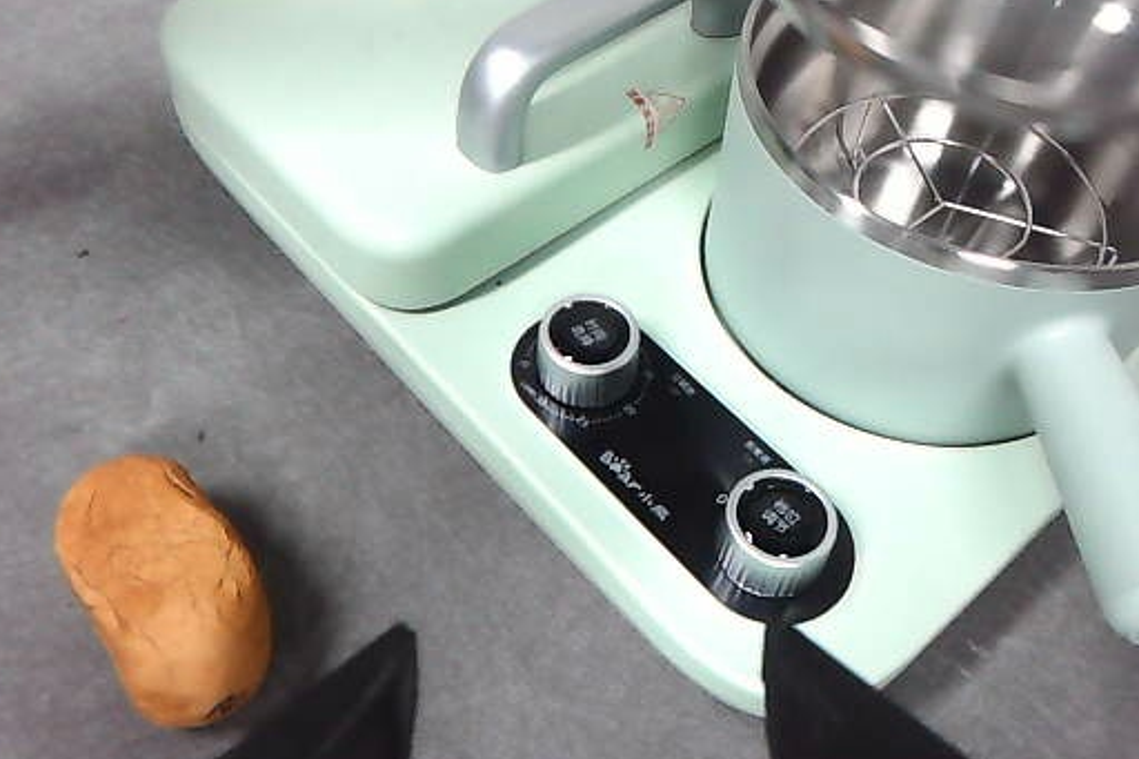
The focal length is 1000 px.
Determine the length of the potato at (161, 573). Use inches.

In real life, the potato at (161, 573) is about 3.5 inches long.

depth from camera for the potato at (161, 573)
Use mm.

The potato at (161, 573) appears at a camera distance of 305 millimeters.

